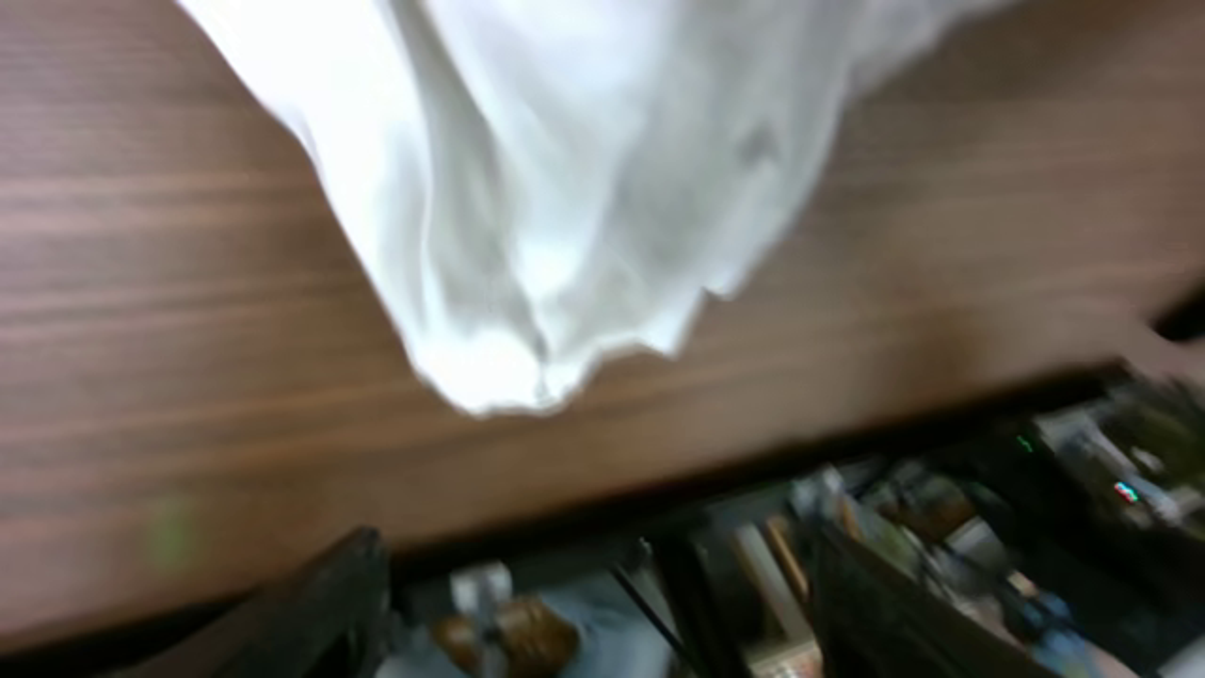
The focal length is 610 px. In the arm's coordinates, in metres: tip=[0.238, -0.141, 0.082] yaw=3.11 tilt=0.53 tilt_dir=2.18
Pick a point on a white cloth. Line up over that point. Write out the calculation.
White cloth: pixel (567, 147)
Where the gripper would land: (475, 193)
Gap right in the picture ≈ 0.025 m
Gap up in the picture ≈ 0.009 m
Picture right, in the arm's axes = (cos(yaw), sin(yaw)) = (cos(3.11), sin(3.11)) = (-1.000, 0.032)
Picture up, in the arm's axes = (-sin(yaw), cos(yaw)) = (-0.032, -1.000)
Move = gap right × picture right + gap up × picture up = 0.025 × (-1.000, 0.032) + 0.009 × (-0.032, -1.000) = (-0.025, -0.008) m
New position = tip + move = (0.238, -0.141) + (-0.025, -0.008) = (0.213, -0.149) m
Length of the move = √((-0.025)² + (-0.008)²) = 0.026 m
Lined up already (within 0.02 m)? 0.026 ≥ 0.02, so no
